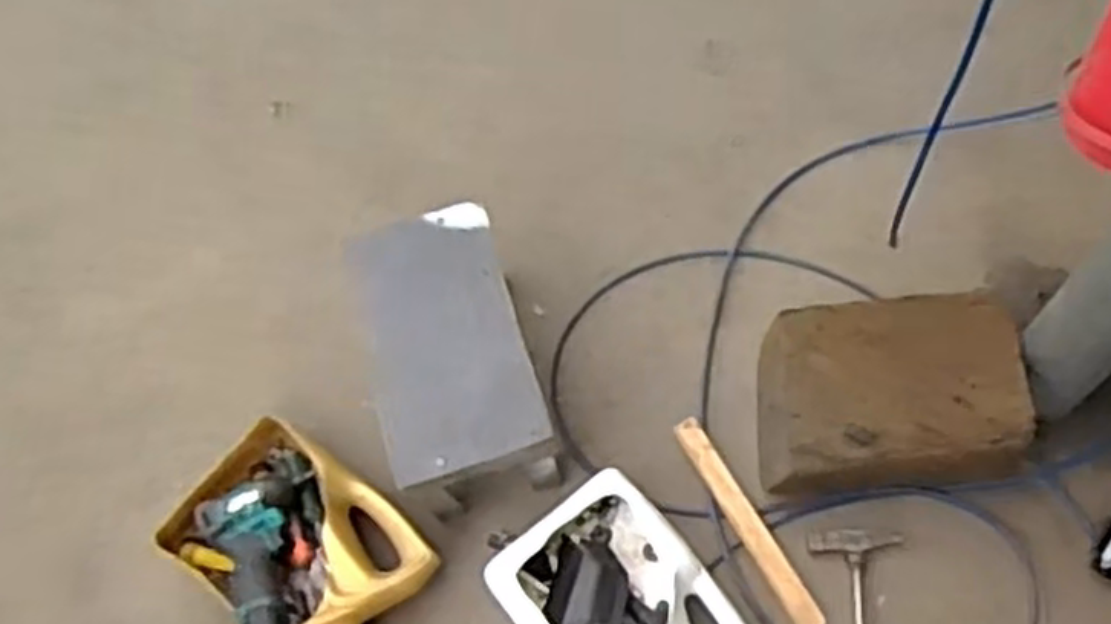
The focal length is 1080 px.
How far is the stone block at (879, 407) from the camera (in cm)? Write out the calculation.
Edges: (755, 393), (1032, 395)
Real span ≈ 35.5 cm
Apparent span = √((1032 − 755)² + (395 − 393)²) = 277 px
Distance = focal length × real span ÷ apparent span = 1080 × 35.5 ÷ 277 = 138.4 cm
